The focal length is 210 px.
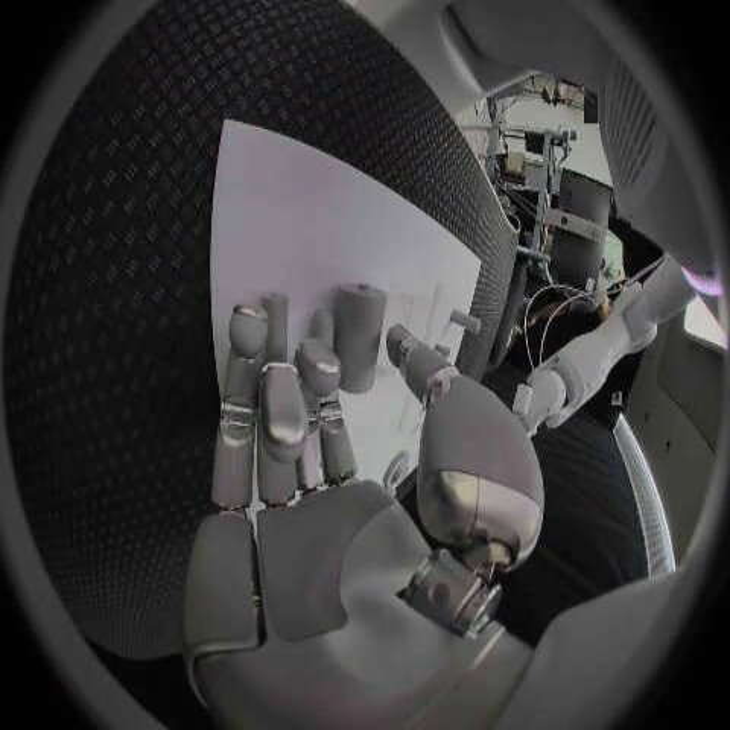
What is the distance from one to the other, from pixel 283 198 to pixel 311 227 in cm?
2.2

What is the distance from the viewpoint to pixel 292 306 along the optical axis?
120 mm

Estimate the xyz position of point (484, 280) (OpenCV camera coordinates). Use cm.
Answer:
(25.7, -13.7, 36.2)

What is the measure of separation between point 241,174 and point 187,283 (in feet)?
0.169

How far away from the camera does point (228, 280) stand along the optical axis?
89 mm

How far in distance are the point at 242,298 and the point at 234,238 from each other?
0.087ft

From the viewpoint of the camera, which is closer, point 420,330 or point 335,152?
point 335,152

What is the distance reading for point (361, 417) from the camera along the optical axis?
213 millimetres

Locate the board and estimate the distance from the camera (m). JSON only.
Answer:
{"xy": [291, 213], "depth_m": 0.099}

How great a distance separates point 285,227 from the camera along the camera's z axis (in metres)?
0.100

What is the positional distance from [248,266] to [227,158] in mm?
47

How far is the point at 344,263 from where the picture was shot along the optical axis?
0.134 m

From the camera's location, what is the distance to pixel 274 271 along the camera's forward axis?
105 millimetres

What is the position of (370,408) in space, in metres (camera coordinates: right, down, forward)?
(0.012, 0.039, 0.219)

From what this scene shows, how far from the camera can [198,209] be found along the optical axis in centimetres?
7.0

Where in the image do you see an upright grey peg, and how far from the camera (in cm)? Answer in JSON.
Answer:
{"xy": [359, 333], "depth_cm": 13.2}

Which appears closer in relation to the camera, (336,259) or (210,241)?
(210,241)

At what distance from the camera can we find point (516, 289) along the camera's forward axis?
111.8cm

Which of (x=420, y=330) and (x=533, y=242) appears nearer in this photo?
(x=420, y=330)
